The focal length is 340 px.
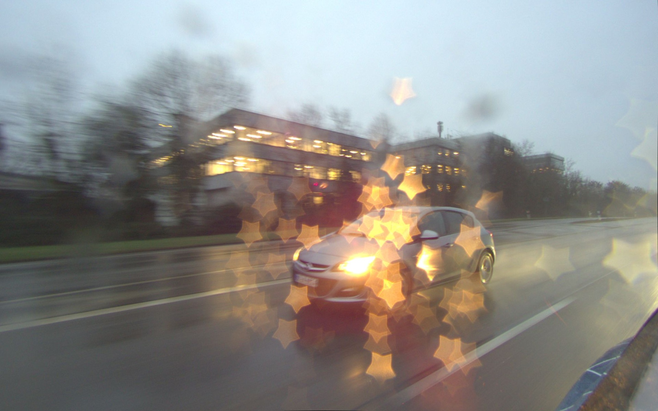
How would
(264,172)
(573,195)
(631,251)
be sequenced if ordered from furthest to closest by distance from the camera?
(573,195) → (264,172) → (631,251)

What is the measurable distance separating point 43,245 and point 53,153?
22.6 ft

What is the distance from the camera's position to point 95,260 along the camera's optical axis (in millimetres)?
9343

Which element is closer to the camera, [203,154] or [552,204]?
[203,154]

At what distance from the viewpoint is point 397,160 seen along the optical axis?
34.4m

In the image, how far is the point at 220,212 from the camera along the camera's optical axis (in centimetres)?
2056

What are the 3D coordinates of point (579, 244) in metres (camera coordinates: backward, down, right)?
(-12.94, 1.56, 9.68)

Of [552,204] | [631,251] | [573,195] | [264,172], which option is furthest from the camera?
[573,195]

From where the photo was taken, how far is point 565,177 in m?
73.8

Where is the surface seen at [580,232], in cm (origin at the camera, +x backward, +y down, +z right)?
(-1839, 159, 1383)

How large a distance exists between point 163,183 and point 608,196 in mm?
48227

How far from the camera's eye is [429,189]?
32.2 meters

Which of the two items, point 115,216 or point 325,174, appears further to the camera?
point 325,174

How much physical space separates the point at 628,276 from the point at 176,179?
2200 centimetres

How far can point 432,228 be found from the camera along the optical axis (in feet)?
19.9

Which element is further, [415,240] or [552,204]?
[552,204]

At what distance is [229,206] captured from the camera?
20.6 m

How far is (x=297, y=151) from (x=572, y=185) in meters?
74.1

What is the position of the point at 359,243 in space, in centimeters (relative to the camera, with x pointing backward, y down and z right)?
(-508, 59, 52)

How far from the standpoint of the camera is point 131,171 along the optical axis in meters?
17.7

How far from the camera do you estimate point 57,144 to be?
17205 millimetres

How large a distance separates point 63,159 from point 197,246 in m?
10.7

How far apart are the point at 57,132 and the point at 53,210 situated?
3776 millimetres
